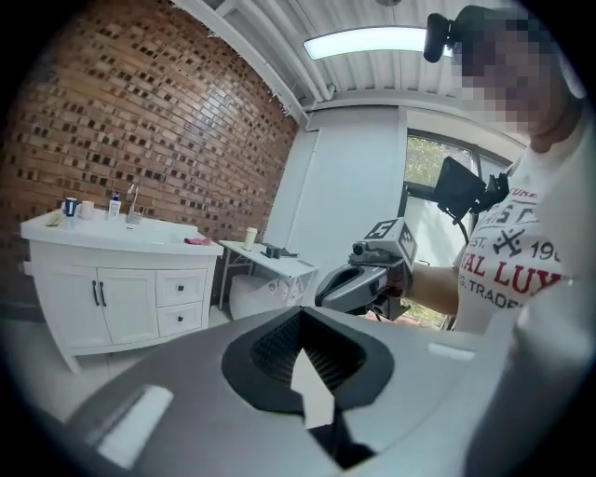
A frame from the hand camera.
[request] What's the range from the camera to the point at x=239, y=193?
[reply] Around 140.4 centimeters
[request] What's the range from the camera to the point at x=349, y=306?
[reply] Around 14.5 centimeters
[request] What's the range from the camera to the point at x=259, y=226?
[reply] Around 178.6 centimeters
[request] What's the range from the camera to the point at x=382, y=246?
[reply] Around 19.4 centimeters
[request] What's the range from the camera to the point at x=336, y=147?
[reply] Around 159.7 centimeters
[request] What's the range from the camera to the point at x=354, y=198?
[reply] Around 148.0 centimeters
